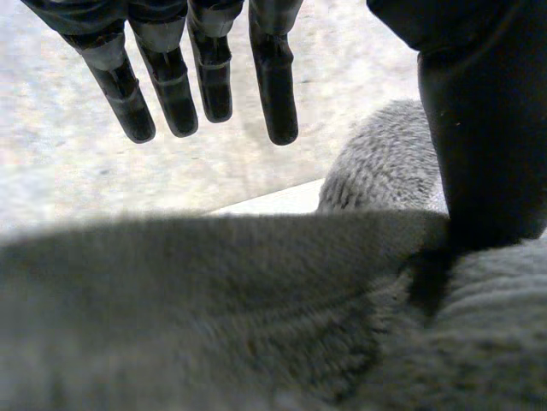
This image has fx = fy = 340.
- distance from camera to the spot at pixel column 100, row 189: 48.2 centimetres.
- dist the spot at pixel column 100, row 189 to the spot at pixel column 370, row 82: 48.6 centimetres.
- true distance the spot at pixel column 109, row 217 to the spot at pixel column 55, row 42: 24.6 centimetres.
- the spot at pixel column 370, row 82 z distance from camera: 60.4 centimetres.
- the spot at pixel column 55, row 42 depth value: 44.5 centimetres.
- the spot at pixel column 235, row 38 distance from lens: 52.0 centimetres.
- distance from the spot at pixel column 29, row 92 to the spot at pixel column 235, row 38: 29.8 centimetres.
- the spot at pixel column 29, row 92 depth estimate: 44.2 centimetres.
